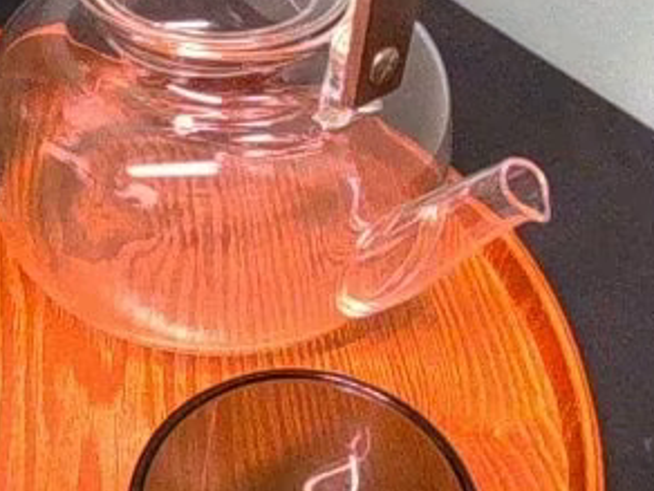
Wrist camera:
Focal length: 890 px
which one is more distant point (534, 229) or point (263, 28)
point (534, 229)
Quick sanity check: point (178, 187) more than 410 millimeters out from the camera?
No.
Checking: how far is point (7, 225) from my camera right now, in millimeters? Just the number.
258
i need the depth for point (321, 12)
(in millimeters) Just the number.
233
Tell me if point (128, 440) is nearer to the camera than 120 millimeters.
No.
